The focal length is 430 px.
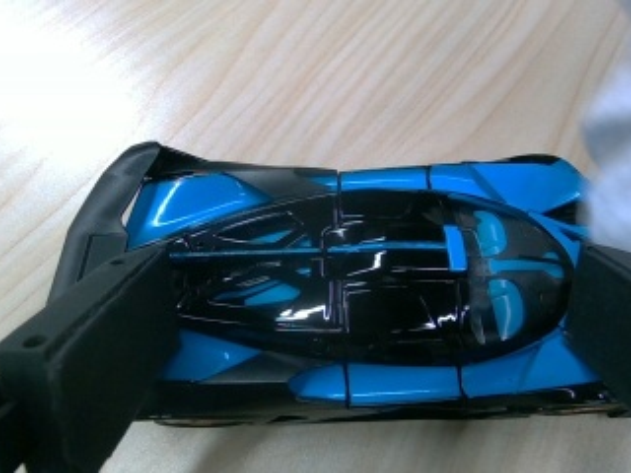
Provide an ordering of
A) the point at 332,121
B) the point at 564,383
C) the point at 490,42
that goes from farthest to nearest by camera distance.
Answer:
1. the point at 490,42
2. the point at 332,121
3. the point at 564,383

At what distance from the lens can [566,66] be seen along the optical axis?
0.569ft

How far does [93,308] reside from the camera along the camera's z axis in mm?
66

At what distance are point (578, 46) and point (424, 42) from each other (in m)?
0.07

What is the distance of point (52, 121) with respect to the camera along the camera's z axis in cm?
16.5

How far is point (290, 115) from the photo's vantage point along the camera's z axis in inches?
6.43

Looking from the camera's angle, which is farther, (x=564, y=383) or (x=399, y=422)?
(x=399, y=422)

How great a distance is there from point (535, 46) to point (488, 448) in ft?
0.54

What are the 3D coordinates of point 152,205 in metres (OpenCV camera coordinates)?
(-0.040, -0.008, 0.108)

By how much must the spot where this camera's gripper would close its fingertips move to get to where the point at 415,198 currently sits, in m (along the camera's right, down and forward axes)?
(0.011, -0.017, -0.007)

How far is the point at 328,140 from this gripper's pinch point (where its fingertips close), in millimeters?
61

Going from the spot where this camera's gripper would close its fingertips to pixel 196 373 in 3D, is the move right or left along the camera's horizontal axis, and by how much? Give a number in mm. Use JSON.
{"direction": "left", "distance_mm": 36}

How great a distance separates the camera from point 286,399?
0.09m

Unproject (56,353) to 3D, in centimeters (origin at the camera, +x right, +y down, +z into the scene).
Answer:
(-3.5, 1.6, 5.8)

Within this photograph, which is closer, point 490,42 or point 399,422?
point 399,422

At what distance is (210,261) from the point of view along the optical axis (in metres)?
0.09

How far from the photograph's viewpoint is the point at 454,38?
0.18 meters

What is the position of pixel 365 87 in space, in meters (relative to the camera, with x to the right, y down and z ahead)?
(0.020, -0.059, 0.170)

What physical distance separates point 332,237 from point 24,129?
0.14m

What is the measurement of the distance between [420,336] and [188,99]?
130 mm

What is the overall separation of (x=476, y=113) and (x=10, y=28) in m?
0.21

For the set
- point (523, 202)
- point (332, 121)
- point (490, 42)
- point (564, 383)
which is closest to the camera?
point (564, 383)

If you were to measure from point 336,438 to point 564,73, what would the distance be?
165 millimetres

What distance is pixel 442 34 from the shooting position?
0.607ft

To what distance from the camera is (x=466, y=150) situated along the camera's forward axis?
15.2cm

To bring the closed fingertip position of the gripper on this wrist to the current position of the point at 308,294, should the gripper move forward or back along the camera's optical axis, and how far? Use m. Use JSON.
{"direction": "back", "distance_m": 0.021}
